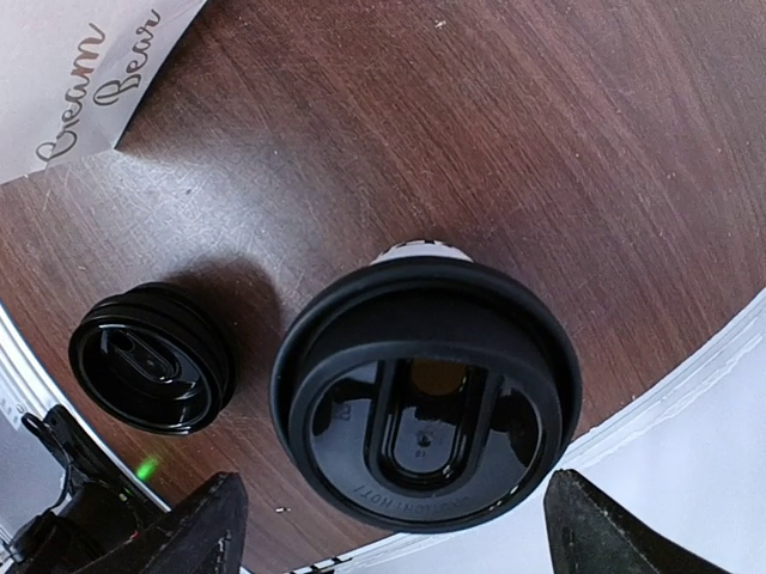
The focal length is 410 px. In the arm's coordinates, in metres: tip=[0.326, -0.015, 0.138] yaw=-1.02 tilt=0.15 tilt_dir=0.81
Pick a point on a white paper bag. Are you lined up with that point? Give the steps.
White paper bag: pixel (80, 60)
Going straight down, the gripper lands at: (396, 483)
Gap right in the picture ≈ -0.135 m
Gap up in the picture ≈ 0.140 m
Picture right, in the arm's axes = (cos(yaw), sin(yaw)) = (cos(-1.02), sin(-1.02)) = (0.523, -0.852)
Picture up, in the arm's axes = (-sin(yaw), cos(yaw)) = (0.852, 0.523)
Move = gap right × picture right + gap up × picture up = -0.135 × (0.523, -0.852) + 0.140 × (0.852, 0.523) = (0.049, 0.188) m
Target = tip + move = (0.326, -0.015) + (0.049, 0.188) = (0.375, 0.173) m
Distance to move = √(0.049² + 0.188²) = 0.194 m
Lined up (within 0.02 m)? 0.194 ≥ 0.02, so no
